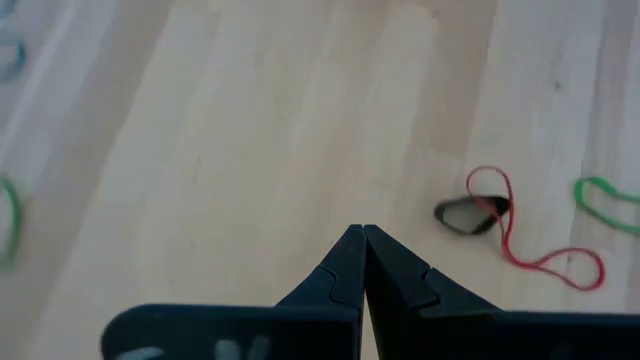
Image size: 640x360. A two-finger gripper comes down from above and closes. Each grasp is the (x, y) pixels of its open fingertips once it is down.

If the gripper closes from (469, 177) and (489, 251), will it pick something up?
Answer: Yes

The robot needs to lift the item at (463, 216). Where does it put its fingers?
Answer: [[463, 182], [482, 247]]

